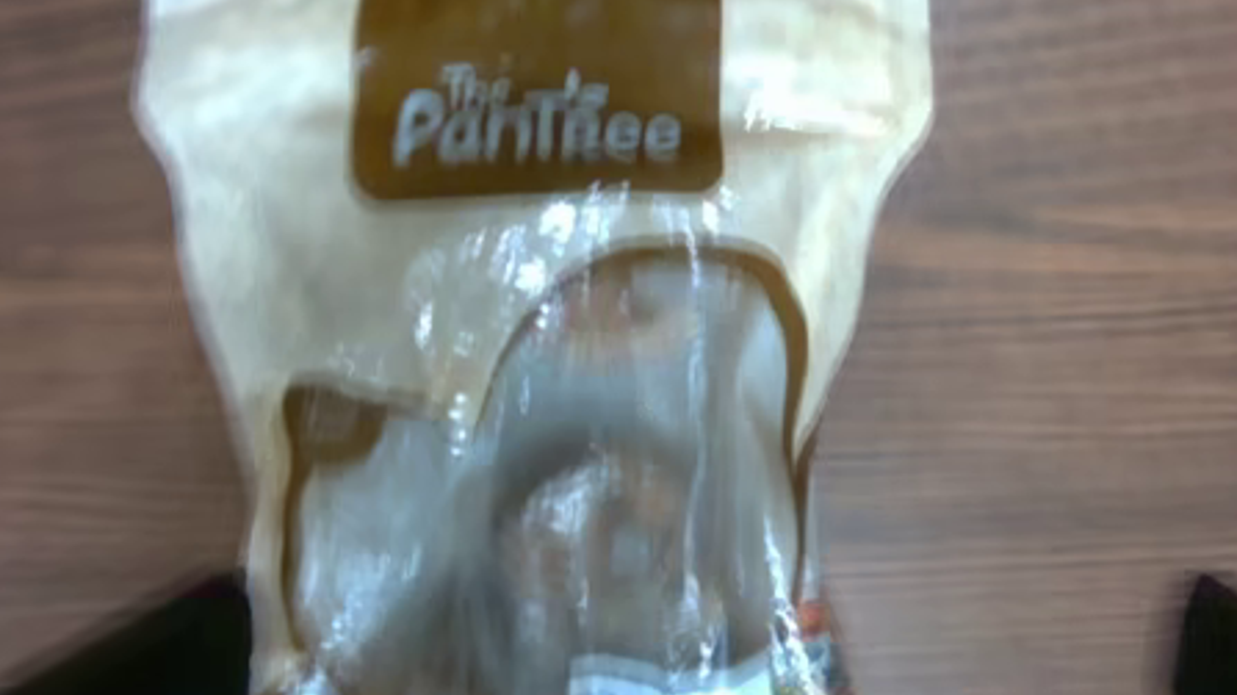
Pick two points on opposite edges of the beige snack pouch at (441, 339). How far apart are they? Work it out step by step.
Actual size: about 13.9 cm
Edges: (204, 338), (844, 341)
Size in the image = sqrt((844 - 204)^2 + (341 - 338)^2) = 640 px
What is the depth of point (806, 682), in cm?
20.2
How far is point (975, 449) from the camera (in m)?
0.216
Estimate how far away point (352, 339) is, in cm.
18.1
